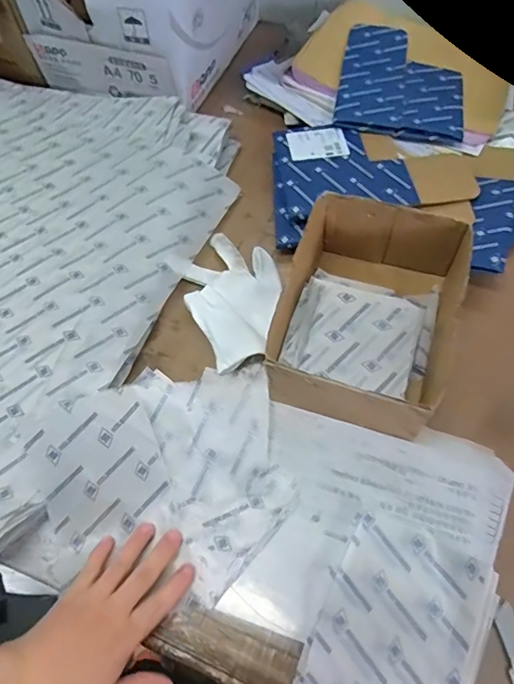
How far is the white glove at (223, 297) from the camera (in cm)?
55.0
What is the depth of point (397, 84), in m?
0.678
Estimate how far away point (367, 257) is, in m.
0.440
